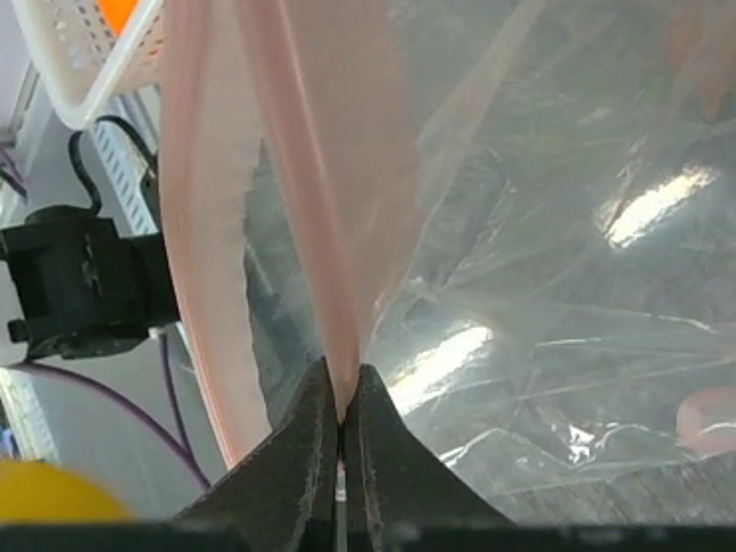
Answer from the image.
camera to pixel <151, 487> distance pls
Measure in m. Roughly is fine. 0.68 m.
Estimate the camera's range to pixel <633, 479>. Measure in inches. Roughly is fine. 13 in.
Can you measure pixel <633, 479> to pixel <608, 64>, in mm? 177 mm.
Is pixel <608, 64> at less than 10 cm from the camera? No.
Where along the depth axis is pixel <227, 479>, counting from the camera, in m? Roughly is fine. 0.09 m.
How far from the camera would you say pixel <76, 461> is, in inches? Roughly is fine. 32 in.
